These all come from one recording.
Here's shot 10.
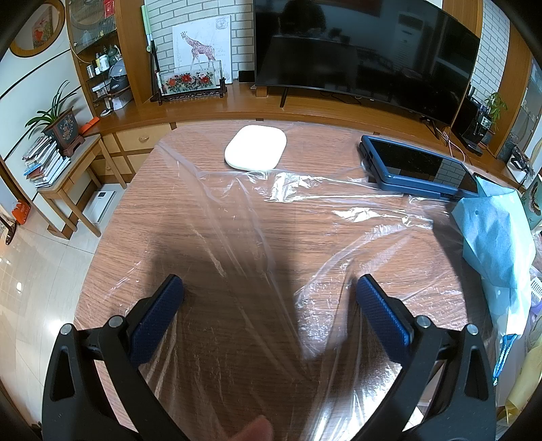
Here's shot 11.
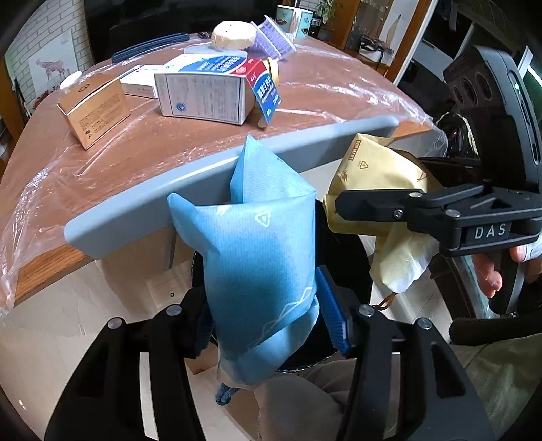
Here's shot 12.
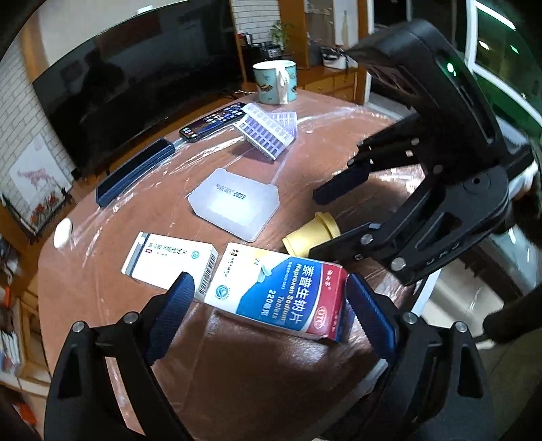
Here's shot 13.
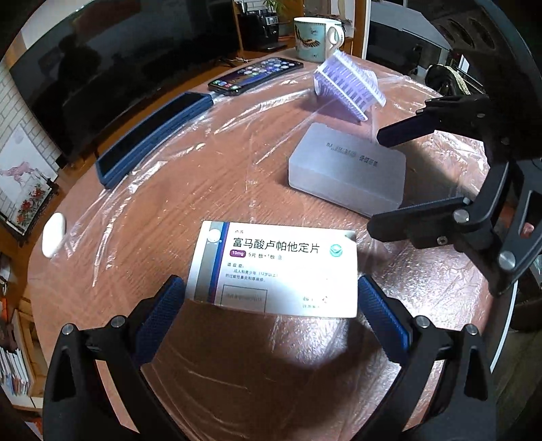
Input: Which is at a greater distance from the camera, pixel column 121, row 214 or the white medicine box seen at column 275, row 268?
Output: Pixel column 121, row 214
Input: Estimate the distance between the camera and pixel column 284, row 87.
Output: Around 22.7 cm
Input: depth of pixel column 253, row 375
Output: Around 9.5 cm
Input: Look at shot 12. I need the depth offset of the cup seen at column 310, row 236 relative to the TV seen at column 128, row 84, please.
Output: Around -58.5 cm
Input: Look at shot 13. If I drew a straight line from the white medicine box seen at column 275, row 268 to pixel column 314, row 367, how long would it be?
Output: Around 6.3 cm
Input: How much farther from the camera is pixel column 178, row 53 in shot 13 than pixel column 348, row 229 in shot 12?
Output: 58.0 cm
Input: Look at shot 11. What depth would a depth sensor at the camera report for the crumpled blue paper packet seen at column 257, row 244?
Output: Around 7.6 cm
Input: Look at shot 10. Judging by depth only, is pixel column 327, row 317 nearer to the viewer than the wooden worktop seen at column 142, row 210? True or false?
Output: True
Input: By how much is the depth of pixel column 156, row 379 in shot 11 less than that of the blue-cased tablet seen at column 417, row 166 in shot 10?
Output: 11.4 cm
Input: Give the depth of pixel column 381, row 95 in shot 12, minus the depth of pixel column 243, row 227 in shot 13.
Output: 210.8 cm
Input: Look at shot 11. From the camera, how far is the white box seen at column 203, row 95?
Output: Around 12.8 cm
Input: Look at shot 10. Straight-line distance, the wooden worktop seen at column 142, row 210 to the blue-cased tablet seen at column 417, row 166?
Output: Around 24.3 cm
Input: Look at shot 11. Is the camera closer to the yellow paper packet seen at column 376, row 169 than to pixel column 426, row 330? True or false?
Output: False
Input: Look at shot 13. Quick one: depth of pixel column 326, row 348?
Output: Around 9.9 cm
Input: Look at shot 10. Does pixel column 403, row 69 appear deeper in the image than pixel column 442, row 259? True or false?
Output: True
